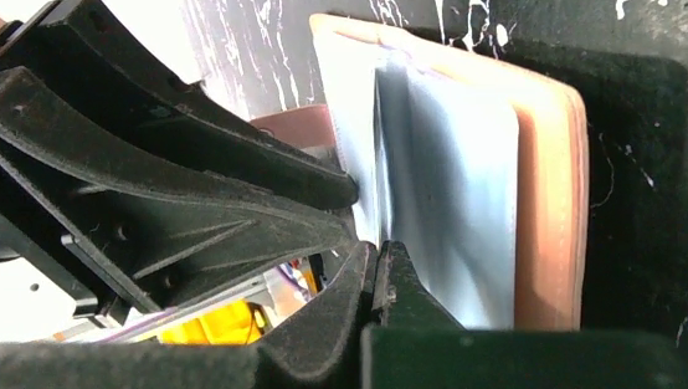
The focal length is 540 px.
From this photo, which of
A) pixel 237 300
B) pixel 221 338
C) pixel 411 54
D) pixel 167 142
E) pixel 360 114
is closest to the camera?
pixel 411 54

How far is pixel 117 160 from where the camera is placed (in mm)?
177

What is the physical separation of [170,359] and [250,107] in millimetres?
419

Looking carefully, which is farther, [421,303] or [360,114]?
[360,114]

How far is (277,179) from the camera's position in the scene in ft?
0.705

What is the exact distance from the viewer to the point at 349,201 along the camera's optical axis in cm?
21.8

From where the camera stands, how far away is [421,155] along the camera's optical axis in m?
0.152

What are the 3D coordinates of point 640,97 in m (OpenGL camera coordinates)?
(0.052, 0.017, -0.089)

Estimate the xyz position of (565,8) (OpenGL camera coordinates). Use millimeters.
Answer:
(43, 36, -99)

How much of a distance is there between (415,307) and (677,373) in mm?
64

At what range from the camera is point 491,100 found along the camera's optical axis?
0.109 meters

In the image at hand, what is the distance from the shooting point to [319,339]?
79 millimetres

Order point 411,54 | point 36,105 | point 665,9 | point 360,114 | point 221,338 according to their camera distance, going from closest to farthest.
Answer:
1. point 665,9
2. point 411,54
3. point 36,105
4. point 360,114
5. point 221,338

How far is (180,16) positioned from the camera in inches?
25.59

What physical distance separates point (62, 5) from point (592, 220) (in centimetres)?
18.7

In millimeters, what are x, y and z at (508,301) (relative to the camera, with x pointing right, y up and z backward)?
(38, -24, -120)

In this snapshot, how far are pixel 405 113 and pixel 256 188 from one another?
0.221ft

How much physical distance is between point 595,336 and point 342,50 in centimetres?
17.0

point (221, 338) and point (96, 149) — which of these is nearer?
point (96, 149)

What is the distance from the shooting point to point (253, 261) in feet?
0.712

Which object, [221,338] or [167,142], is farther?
[221,338]

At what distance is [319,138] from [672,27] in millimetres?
177

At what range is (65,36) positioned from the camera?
190 mm
